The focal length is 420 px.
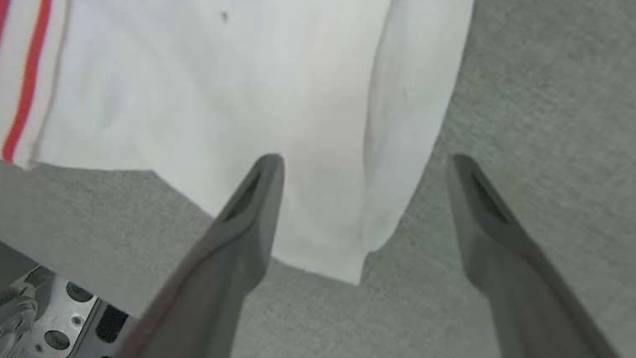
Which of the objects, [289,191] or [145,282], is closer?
[289,191]

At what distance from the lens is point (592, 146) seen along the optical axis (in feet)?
0.37

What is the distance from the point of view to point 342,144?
0.392ft

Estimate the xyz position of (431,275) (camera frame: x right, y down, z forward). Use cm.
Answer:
(3.8, 3.3, 13.9)

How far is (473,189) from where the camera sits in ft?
0.30

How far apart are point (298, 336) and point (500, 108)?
10.9cm

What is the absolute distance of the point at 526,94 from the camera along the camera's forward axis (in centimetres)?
11.1

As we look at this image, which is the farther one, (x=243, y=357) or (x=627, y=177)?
(x=243, y=357)

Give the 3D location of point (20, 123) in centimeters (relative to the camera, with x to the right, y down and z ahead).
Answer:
(-9.6, -1.8, 14.0)

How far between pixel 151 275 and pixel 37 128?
2.56 inches

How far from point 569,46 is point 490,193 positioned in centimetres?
5.2

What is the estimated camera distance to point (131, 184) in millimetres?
145

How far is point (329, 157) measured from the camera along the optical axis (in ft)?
0.40

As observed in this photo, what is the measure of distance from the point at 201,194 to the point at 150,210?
23 millimetres

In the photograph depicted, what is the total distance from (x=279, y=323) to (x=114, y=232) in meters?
0.07

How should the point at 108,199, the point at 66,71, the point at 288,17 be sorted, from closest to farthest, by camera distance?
the point at 288,17
the point at 66,71
the point at 108,199

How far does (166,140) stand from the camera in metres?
0.13

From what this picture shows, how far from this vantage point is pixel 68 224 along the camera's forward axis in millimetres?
162

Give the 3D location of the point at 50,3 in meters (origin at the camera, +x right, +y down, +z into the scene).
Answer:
(-0.077, -0.051, 0.121)

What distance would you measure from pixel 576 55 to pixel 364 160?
67 millimetres

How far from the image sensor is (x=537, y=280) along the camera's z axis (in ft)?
0.23

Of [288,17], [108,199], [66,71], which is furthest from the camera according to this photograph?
[108,199]

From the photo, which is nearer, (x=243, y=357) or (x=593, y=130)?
(x=593, y=130)
